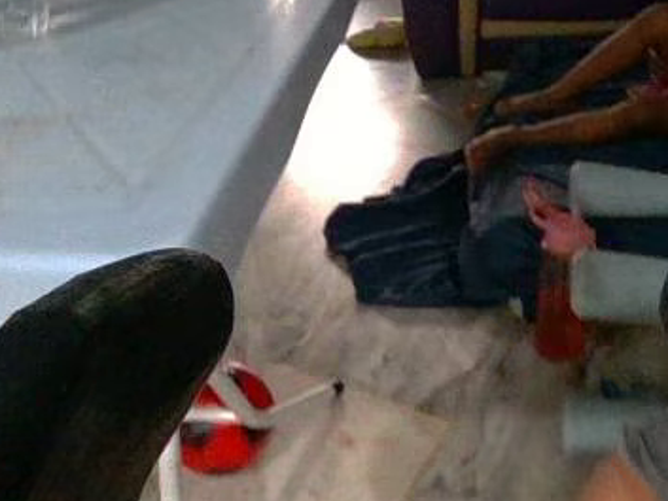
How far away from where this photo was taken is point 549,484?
3.451ft

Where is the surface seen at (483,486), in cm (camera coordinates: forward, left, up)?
(106.2, -21.0, -33.1)

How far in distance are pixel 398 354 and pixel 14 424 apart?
49.37 inches

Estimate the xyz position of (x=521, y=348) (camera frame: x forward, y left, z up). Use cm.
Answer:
(128.0, -31.8, -16.6)

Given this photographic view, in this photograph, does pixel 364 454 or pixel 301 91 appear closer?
pixel 301 91

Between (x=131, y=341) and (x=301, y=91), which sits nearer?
(x=131, y=341)

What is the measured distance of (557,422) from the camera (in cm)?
114.1

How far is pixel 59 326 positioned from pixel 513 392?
3.909 ft

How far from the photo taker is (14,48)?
1.522 ft

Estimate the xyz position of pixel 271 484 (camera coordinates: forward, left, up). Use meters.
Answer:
(1.104, 0.088, -0.337)

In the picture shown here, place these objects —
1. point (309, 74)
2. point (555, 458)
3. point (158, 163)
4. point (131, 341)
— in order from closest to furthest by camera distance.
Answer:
point (131, 341), point (158, 163), point (309, 74), point (555, 458)

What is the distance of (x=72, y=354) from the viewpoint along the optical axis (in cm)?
7.1

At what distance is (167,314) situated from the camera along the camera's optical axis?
0.292 feet

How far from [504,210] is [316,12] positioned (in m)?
0.812

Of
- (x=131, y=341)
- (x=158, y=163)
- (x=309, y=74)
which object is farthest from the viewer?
(x=309, y=74)

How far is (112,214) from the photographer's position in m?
0.274

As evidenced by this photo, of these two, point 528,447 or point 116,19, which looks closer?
point 116,19

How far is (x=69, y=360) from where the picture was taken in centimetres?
7.0

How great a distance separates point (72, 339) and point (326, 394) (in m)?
1.189

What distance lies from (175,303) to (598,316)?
2.979 ft

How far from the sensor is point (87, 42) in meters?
0.466

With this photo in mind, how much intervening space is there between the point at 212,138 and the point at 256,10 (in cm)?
20.4

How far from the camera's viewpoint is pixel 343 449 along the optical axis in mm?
1142
